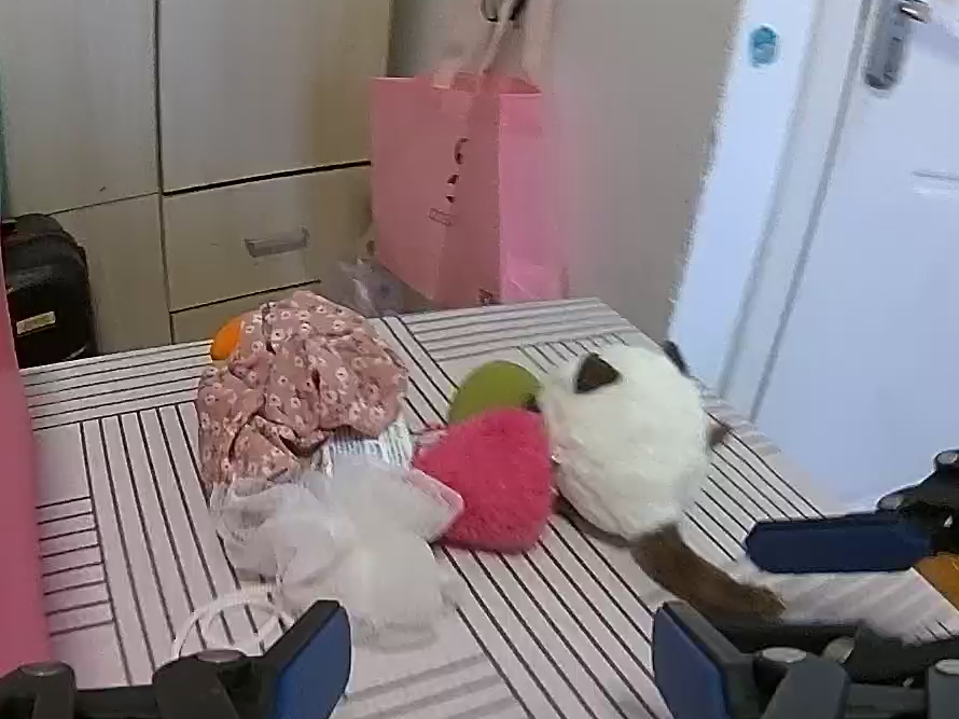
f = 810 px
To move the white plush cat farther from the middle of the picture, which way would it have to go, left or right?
right

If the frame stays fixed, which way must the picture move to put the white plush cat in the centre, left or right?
left

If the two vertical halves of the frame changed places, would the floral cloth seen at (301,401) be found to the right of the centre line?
yes

